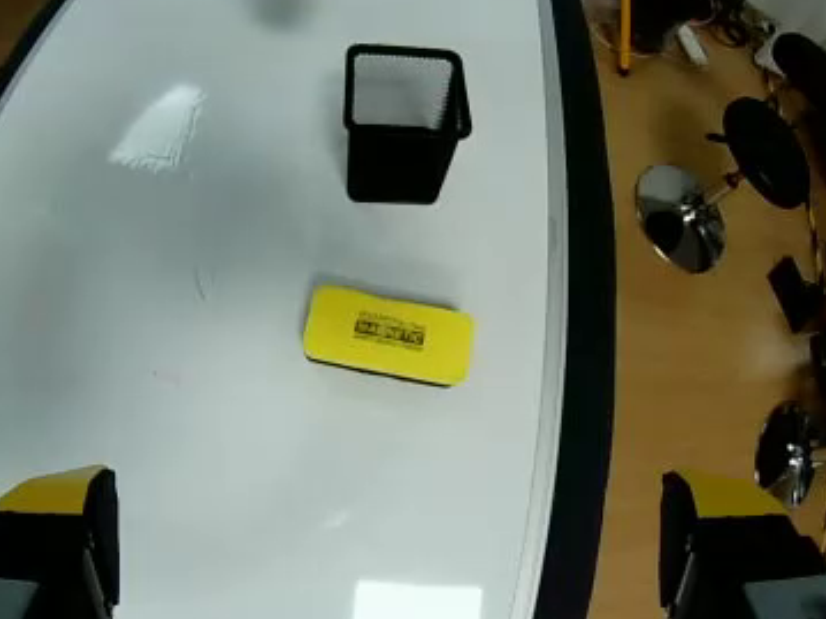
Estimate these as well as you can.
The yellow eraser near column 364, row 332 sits 31 cm from the camera.
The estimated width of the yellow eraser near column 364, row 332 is 5 cm.
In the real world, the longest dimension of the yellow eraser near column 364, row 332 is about 11 cm.
